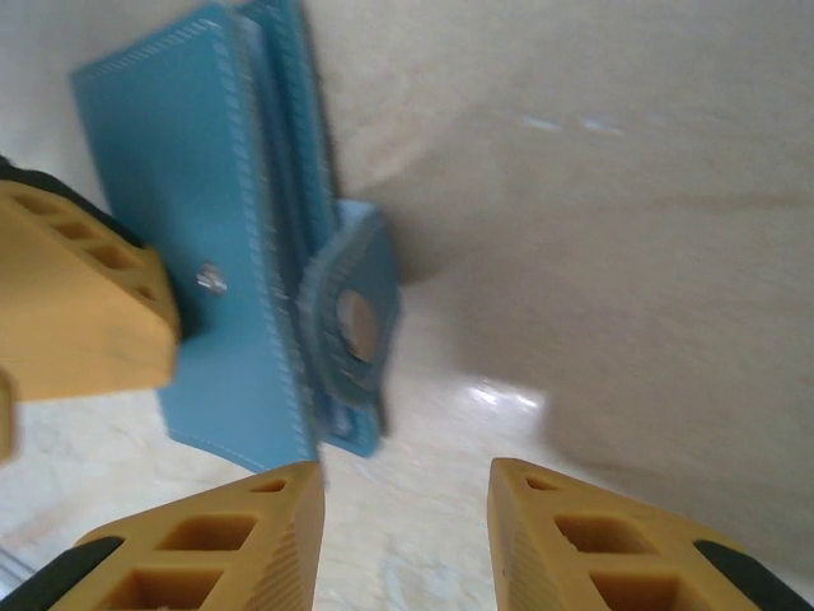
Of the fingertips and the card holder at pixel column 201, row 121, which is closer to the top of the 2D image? the card holder at pixel column 201, row 121
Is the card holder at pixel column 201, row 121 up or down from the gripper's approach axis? up
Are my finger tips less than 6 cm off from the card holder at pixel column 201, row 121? no
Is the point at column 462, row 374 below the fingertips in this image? no
